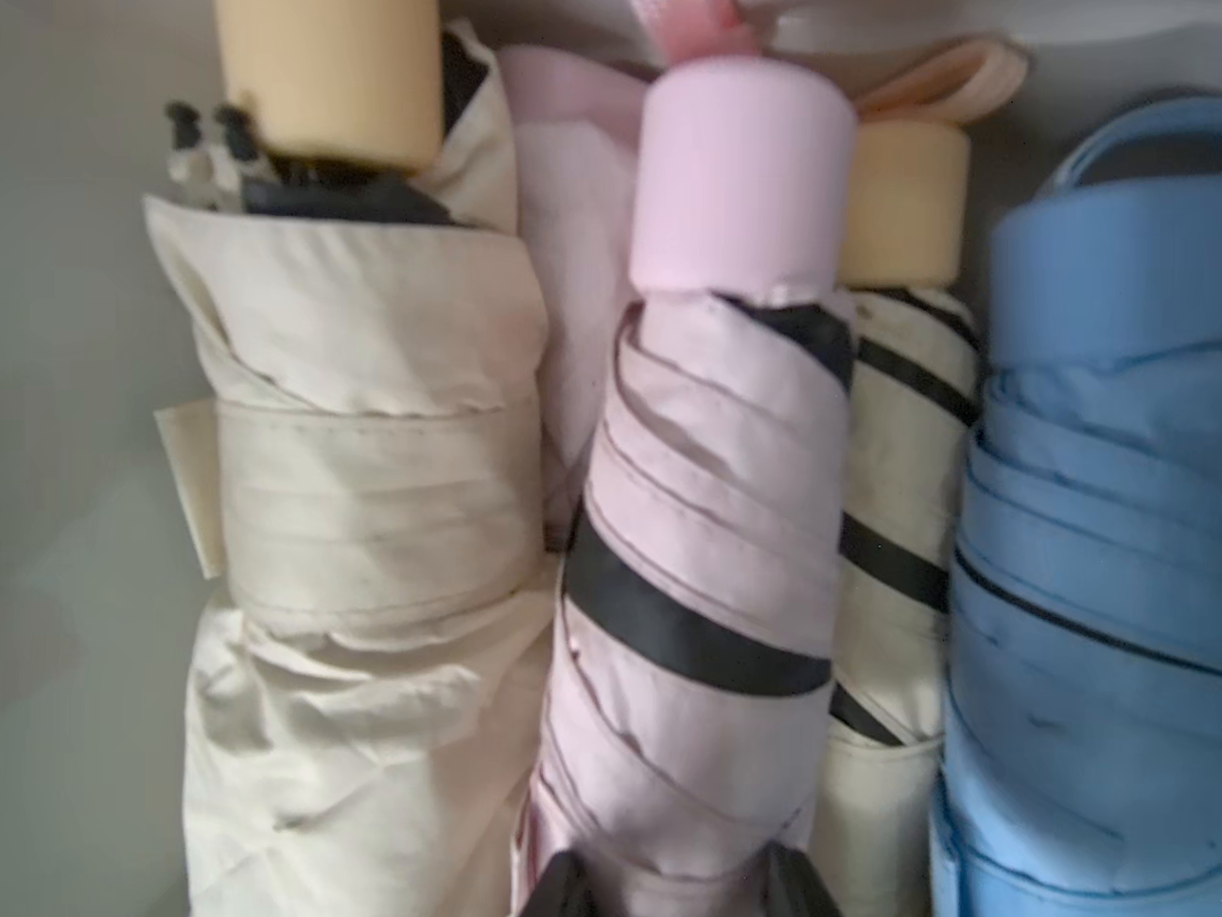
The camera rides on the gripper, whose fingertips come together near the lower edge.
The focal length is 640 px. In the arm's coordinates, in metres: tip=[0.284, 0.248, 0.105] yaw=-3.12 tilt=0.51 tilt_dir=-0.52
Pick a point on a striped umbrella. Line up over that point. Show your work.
Striped umbrella: pixel (1135, 820)
Where the gripper would land: (684, 892)
Error right in the picture ≈ 0.060 m
Error up in the picture ≈ 0.010 m
Picture right, in the arm's axes = (cos(yaw), sin(yaw)) = (cos(-3.12), sin(-3.12)) = (-1.000, -0.022)
Picture up, in the arm's axes = (-sin(yaw), cos(yaw)) = (0.022, -1.000)
Move = error right × picture right + error up × picture up = 0.060 × (-1.000, -0.022) + 0.010 × (0.022, -1.000) = (-0.060, -0.011) m
Goal = tip + move = (0.284, 0.248) + (-0.060, -0.011) = (0.224, 0.237) m
Distance to move = √((-0.060)² + (-0.011)²) = 0.061 m
Already lined up (within 0.02 m)? 0.061 ≥ 0.02, so no
